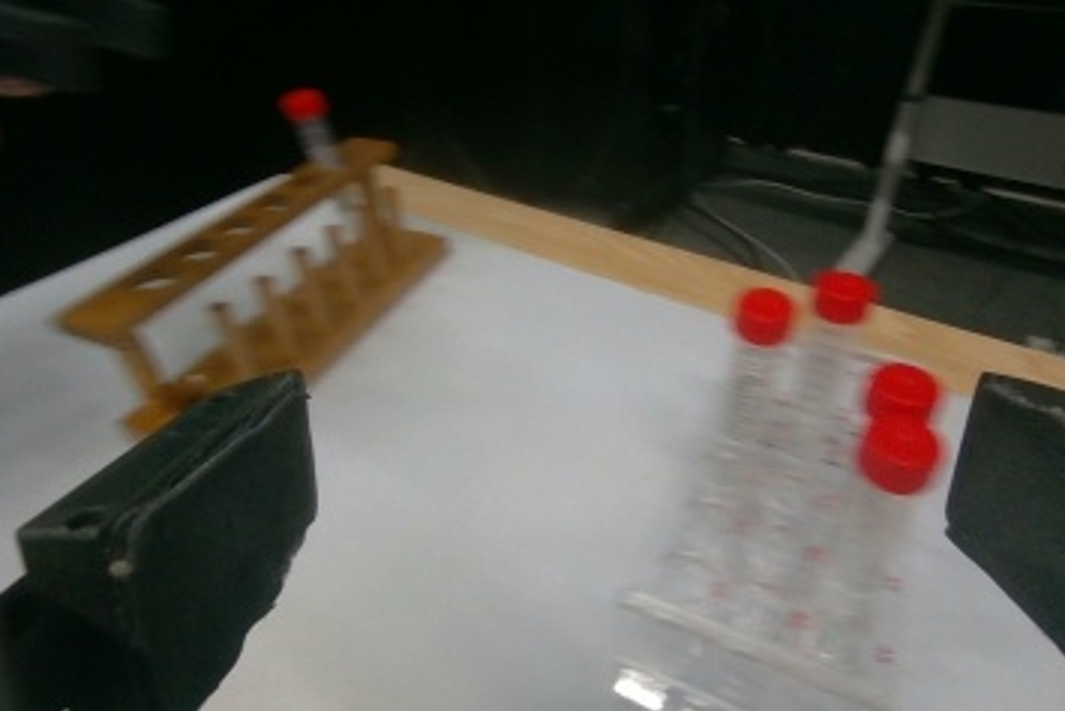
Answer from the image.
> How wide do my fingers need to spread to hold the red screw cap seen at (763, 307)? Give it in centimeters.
1.7 centimeters
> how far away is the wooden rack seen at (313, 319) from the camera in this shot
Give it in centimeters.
39.2 centimeters
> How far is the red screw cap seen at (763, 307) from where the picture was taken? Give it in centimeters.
21.8 centimeters
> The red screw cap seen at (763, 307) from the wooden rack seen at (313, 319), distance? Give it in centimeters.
27.8 centimeters
